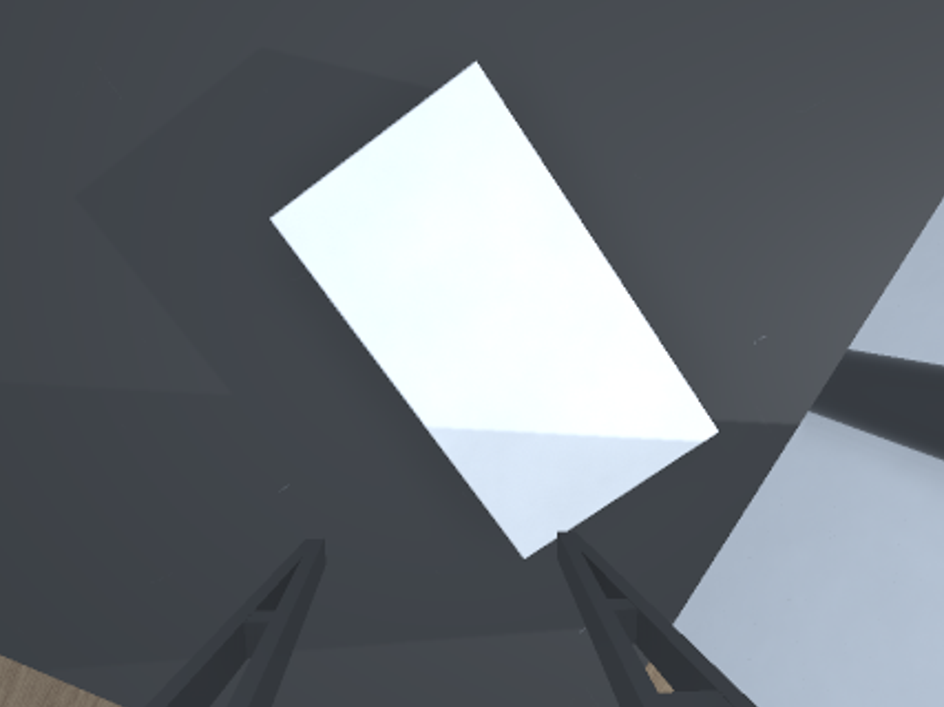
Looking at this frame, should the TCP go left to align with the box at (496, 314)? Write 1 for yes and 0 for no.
0
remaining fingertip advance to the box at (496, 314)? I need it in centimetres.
11.1 cm
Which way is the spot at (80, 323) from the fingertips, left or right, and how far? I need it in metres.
left: 0.191 m
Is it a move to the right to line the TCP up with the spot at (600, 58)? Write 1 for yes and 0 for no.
1
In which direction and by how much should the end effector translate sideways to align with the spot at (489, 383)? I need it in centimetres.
right: 2.3 cm
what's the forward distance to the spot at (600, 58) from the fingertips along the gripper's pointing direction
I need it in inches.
6.0 in
